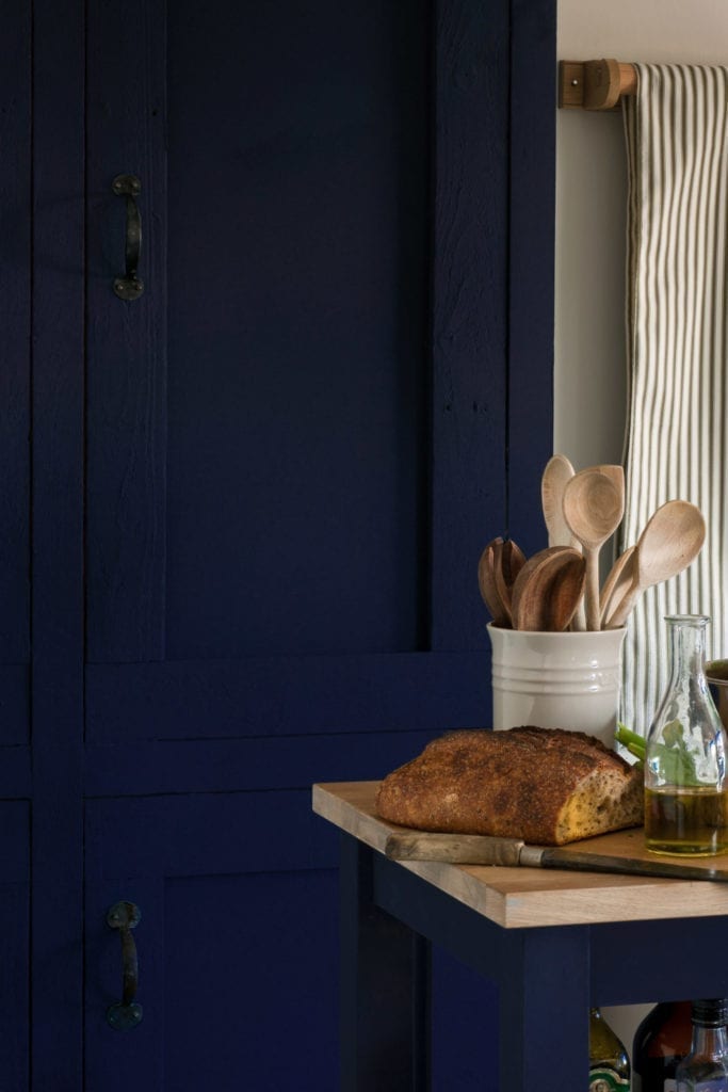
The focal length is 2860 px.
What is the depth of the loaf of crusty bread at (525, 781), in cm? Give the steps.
Opposite edges: (380, 782), (643, 801)
Real size parallel to the image plane ≈ 24.3 cm
Size in pixels = √((643 - 380)² + (801 - 782)²) = 264 px
Distance from the camera = focal length × real size / size in pixels = 2860 × 24.3 / 264 = 263.2 cm
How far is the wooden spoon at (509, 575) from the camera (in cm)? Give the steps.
Opposite edges: (510, 539), (510, 622)
Real size parallel to the image plane ≈ 8.4 cm
Size in pixels = 622 - 539 = 83 px
Distance from the camera = focal length × real size / size in pixels = 2860 × 8.4 / 83 = 289.4 cm
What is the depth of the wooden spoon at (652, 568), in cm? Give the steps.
Opposite edges: (685, 501), (617, 628)
Real size parallel to the image plane ≈ 14.1 cm
Size in pixels = √((685 - 617)² + (628 - 501)²) = 144 px
Distance from the camera = focal length × real size / size in pixels = 2860 × 14.1 / 144 = 280.0 cm
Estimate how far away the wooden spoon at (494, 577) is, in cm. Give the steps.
Opposite edges: (495, 539), (502, 627)
Real size parallel to the image plane ≈ 8.9 cm
Size in pixels = √((502 - 495)² + (627 - 539)²) = 88 px
Distance from the camera = focal length × real size / size in pixels = 2860 × 8.9 / 88 = 289.2 cm
